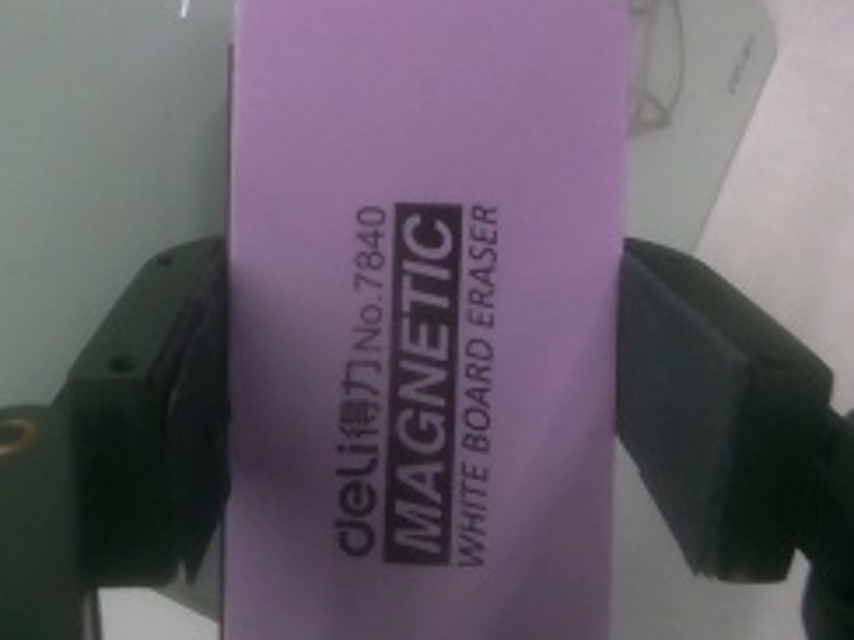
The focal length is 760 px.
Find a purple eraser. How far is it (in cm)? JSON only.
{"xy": [432, 64], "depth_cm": 8.6}
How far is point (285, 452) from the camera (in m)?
0.08
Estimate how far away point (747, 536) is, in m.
0.07
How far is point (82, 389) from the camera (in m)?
0.07
